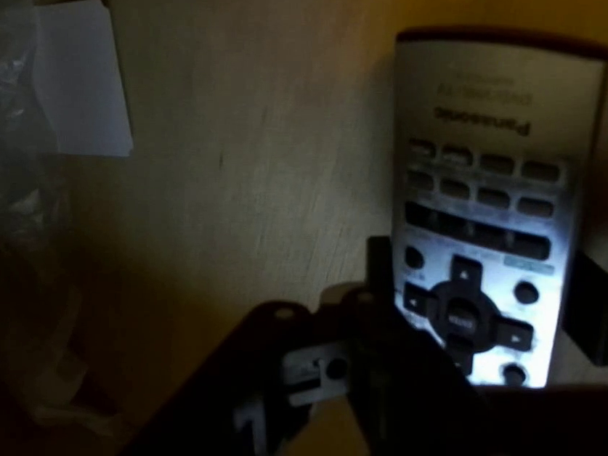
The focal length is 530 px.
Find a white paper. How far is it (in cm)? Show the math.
Position in the image: (83, 78)
Edges: (63, 2), (91, 155)
Span in pixels = sqrt((91 - 63)**2 + (155 - 2)**2) = 156 px
Physical span ~ 5.9 cm
Distance from the camera = focal length * physical span / span in pixels = 530 * 5.9 / 156 = 20.0 cm
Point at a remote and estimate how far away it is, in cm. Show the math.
Position in the image: (486, 136)
Edges: (393, 191), (580, 223)
Span in pixels = sqrt((580 - 393)**2 + (223 - 191)**2) = 190 px
Physical span ~ 4.7 cm
Distance from the camera = focal length * physical span / span in pixels = 530 * 4.7 / 190 = 13.1 cm
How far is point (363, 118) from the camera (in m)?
0.171
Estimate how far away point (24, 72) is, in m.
0.220
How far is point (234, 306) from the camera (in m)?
0.219
